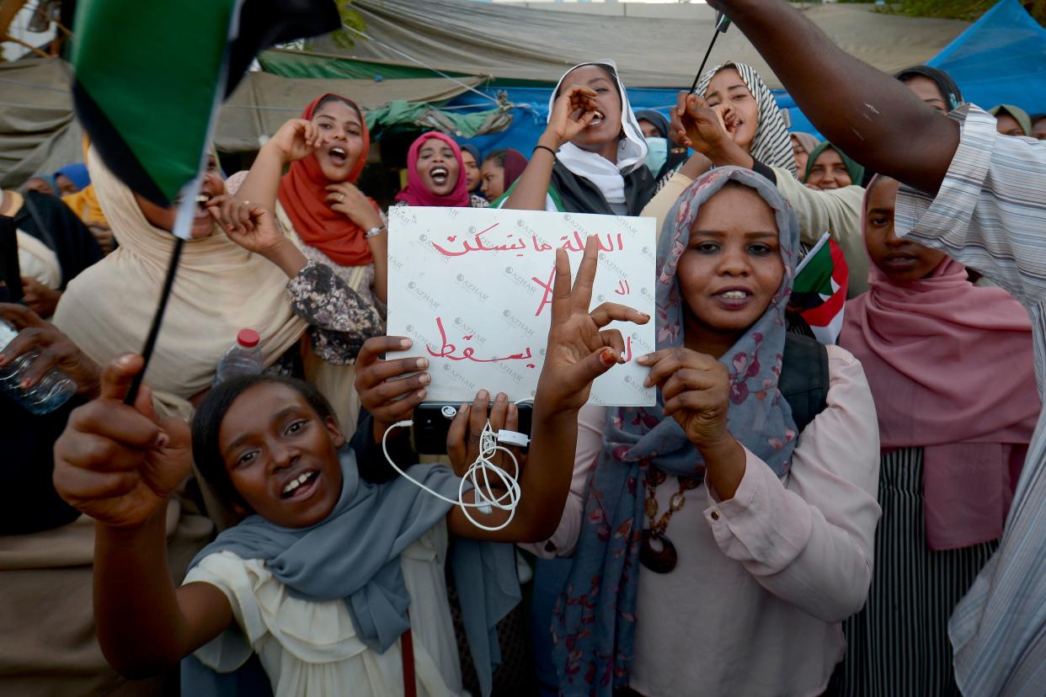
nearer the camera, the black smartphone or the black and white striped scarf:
The black smartphone
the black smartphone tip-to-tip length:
16 centimeters
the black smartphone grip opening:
7 centimeters
